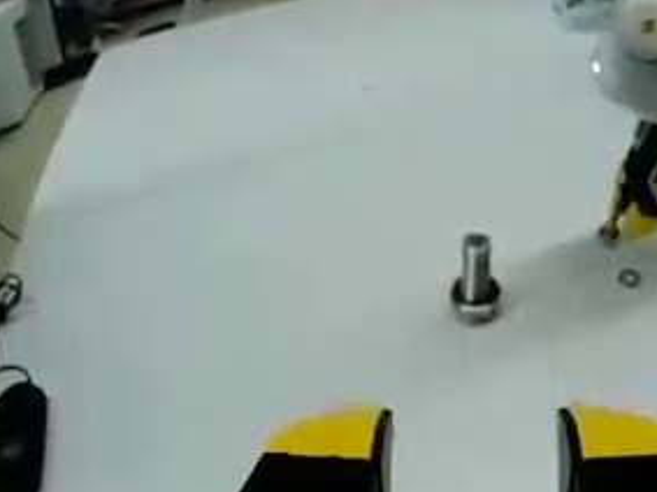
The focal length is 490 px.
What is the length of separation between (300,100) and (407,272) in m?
0.348

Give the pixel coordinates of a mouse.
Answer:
(12, 451)

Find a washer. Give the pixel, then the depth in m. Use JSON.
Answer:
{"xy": [632, 277], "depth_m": 0.333}

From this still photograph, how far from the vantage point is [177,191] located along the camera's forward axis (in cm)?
52.4

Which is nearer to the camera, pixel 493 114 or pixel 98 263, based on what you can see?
pixel 98 263

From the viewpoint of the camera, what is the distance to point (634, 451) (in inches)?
2.87

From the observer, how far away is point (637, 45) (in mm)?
213

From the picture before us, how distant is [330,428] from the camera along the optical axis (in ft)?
0.322

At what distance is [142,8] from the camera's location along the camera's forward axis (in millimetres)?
4023

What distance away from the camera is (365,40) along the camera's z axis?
2.598ft

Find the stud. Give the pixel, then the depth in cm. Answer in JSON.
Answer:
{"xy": [479, 277], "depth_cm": 31.8}

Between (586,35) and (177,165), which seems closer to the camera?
(177,165)

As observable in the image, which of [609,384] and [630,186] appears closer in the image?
[609,384]

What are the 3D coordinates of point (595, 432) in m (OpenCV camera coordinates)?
(0.049, 0.039, 0.082)

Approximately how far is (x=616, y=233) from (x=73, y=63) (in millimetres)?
3996

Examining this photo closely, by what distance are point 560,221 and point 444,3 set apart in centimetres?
72.5

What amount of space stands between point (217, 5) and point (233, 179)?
3.865 meters

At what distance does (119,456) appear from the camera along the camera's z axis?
11.96 inches

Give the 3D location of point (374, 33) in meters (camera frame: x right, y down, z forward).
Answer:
(0.070, -0.376, 0.819)

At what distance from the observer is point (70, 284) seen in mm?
440
